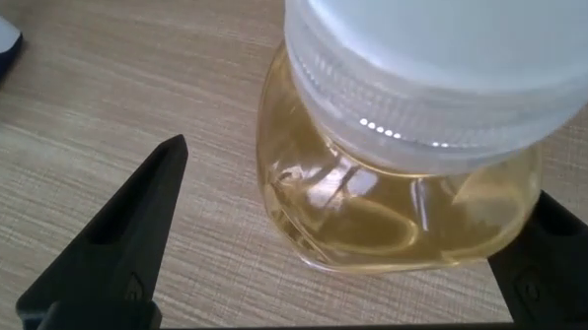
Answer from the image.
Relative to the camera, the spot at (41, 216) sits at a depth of 8 inches.
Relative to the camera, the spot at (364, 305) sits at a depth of 7 inches.
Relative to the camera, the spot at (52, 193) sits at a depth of 8 inches.
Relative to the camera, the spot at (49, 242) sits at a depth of 8 inches.
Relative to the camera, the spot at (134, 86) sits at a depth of 10 inches.
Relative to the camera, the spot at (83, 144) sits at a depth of 9 inches.
